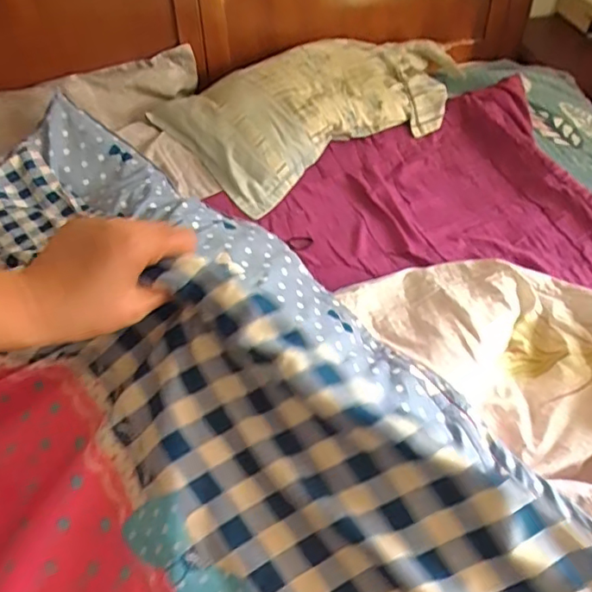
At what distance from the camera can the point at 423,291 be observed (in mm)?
959

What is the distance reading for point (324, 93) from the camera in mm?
1221

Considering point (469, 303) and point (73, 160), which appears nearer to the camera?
point (469, 303)

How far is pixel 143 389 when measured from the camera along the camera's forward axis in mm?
481

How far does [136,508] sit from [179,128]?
923 mm

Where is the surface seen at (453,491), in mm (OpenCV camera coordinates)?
(112, 139, 403)

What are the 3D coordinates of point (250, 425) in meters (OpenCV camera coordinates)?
(-0.036, 0.105, 0.458)

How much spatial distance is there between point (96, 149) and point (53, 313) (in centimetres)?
77.8

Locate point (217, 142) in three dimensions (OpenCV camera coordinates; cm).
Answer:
(-15.8, -30.7, 114.1)

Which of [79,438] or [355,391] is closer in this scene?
[355,391]

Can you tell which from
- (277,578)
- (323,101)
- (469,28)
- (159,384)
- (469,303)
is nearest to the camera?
(277,578)

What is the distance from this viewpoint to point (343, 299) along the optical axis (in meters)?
0.927

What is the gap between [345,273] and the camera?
1.040m

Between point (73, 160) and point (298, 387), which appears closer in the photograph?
point (298, 387)

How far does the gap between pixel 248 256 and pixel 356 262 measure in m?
0.269

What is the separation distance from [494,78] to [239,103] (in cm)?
70.6

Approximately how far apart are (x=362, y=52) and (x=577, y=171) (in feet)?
1.859

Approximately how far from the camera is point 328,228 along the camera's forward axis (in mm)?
1088

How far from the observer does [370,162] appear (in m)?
1.225

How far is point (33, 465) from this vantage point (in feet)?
1.696

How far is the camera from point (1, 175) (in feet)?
3.243

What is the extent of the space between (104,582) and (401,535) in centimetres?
23.6

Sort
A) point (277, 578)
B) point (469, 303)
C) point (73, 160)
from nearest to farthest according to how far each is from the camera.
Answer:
point (277, 578)
point (469, 303)
point (73, 160)
